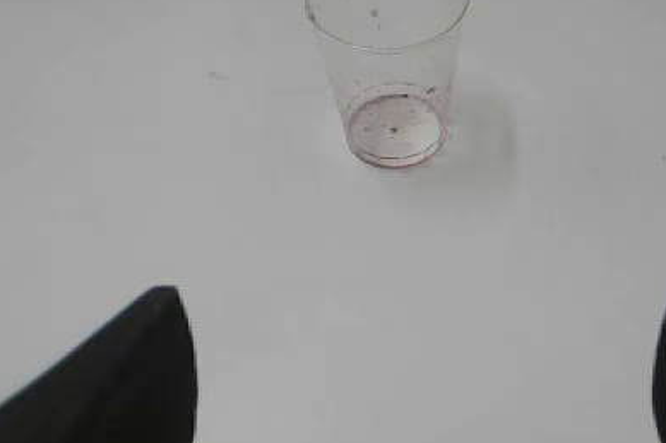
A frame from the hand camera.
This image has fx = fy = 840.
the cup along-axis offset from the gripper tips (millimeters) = 316
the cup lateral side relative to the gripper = left
